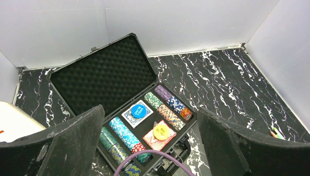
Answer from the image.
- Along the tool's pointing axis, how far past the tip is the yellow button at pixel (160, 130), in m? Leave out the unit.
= 0.140
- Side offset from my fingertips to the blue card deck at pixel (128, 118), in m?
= left by 0.076
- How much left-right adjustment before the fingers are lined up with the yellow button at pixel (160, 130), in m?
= right by 0.029
